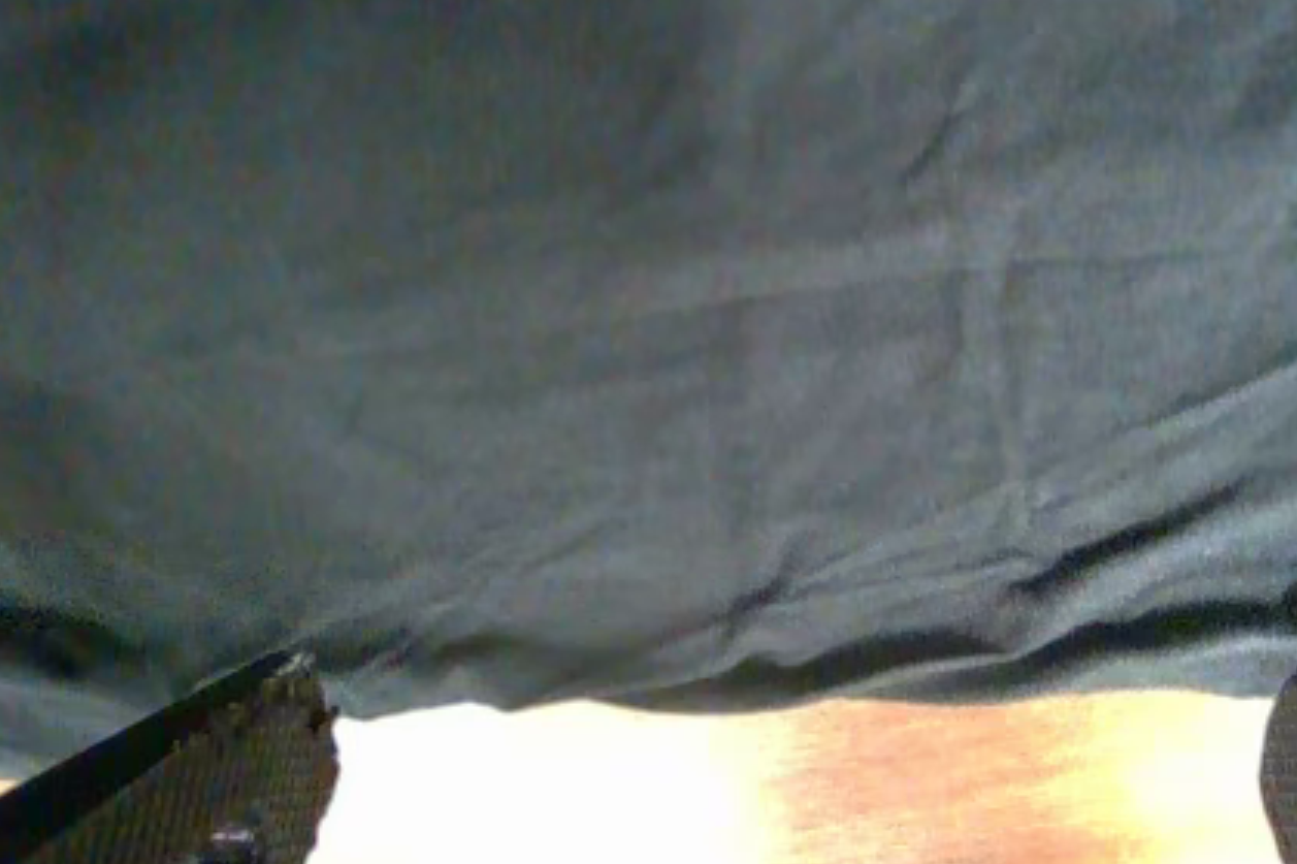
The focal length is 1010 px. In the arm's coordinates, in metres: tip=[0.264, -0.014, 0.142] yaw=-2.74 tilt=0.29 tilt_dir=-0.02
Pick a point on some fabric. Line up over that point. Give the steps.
Fabric: at (809, 221)
Spot straight below the gripper: (976, 296)
Offset right in the image ≈ -0.040 m
Offset up in the image ≈ 0.015 m
Image right, in the arm's axes = (cos(yaw), sin(yaw)) = (cos(-2.74), sin(-2.74)) = (-0.920, -0.391)
Image up, in the arm's axes = (-sin(yaw), cos(yaw)) = (0.391, -0.920)
Move = offset right × image right + offset up × image up = -0.040 × (-0.920, -0.391) + 0.015 × (0.391, -0.920) = (0.043, 0.002) m
Goal = tip + move = (0.264, -0.014) + (0.043, 0.002) = (0.307, -0.012) m
Distance to move = √(0.043² + 0.002²) = 0.043 m
Lined up before moving (within 0.02 m)? 0.043 ≥ 0.02, so no
